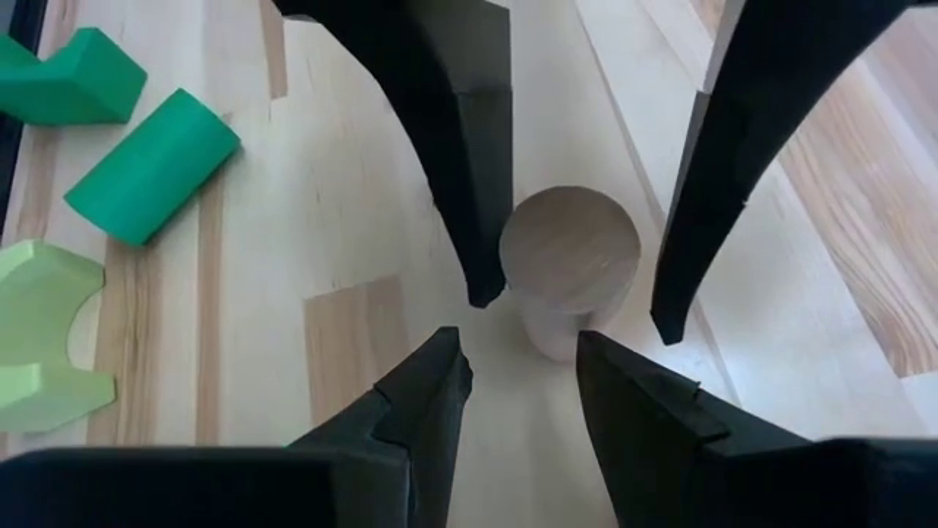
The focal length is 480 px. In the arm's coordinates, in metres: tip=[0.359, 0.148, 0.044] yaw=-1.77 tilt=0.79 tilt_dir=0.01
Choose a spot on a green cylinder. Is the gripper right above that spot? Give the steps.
Green cylinder: pixel (151, 165)
Spot straight below the gripper: (540, 383)
Gap right in the picture ≈ -0.141 m
Gap up in the picture ≈ 0.082 m
Picture right, in the arm's axes = (cos(yaw), sin(yaw)) = (cos(-1.77), sin(-1.77)) = (-0.198, -0.980)
Picture up, in the arm's axes = (-sin(yaw), cos(yaw)) = (0.980, -0.198)
Move = gap right × picture right + gap up × picture up = -0.141 × (-0.198, -0.980) + 0.082 × (0.980, -0.198) = (0.108, 0.122) m
Target = tip + move = (0.359, 0.148) + (0.108, 0.122) = (0.467, 0.270) m
Distance to move = √(0.108² + 0.122²) = 0.163 m
Lined up (within 0.02 m)? 0.163 ≥ 0.02, so no
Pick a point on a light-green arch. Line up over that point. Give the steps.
Light-green arch: pixel (44, 330)
Spot straight below the gripper: (540, 383)
Gap right in the picture ≈ -0.182 m
Gap up in the picture ≈ 0.021 m
Picture right, in the arm's axes = (cos(yaw), sin(yaw)) = (cos(-1.77), sin(-1.77)) = (-0.198, -0.980)
Picture up, in the arm's axes = (-sin(yaw), cos(yaw)) = (0.980, -0.198)
Move = gap right × picture right + gap up × picture up = -0.182 × (-0.198, -0.980) + 0.021 × (0.980, -0.198) = (0.057, 0.174) m
Target = tip + move = (0.359, 0.148) + (0.057, 0.174) = (0.416, 0.322) m
Distance to move = √(0.057² + 0.174²) = 0.183 m
Lined up before the move (within 0.02 m)? 0.183 ≥ 0.02, so no
